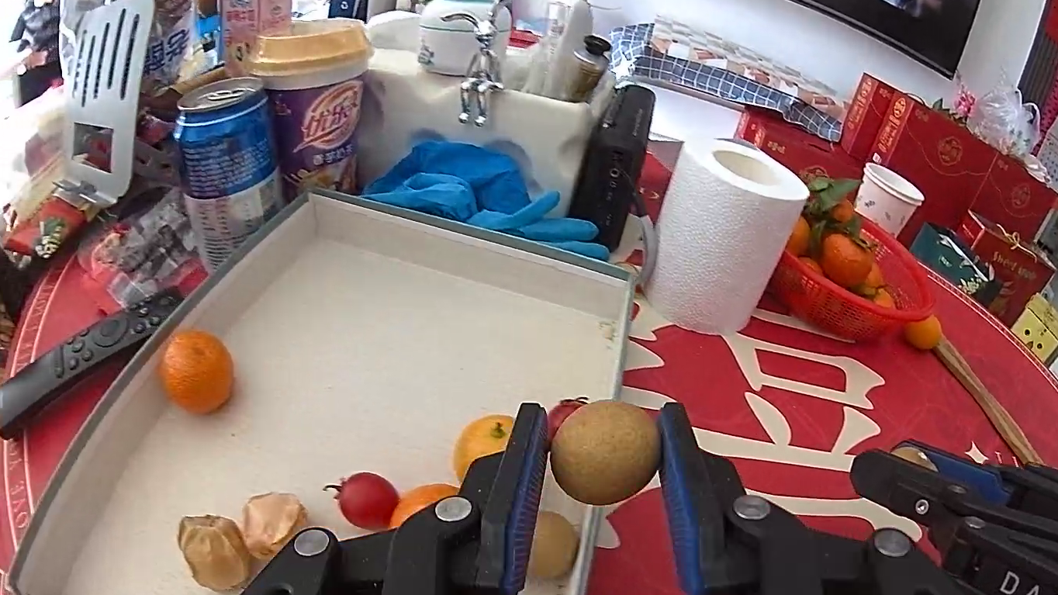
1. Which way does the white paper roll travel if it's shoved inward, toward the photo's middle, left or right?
left
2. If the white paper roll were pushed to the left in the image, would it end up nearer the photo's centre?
yes
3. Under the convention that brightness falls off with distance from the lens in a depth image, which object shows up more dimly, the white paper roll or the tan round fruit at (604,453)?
the white paper roll
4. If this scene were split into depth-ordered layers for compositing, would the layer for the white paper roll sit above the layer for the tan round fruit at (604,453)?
no
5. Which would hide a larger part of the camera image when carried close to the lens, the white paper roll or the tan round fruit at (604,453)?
the white paper roll
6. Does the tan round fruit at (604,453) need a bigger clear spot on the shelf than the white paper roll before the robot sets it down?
no
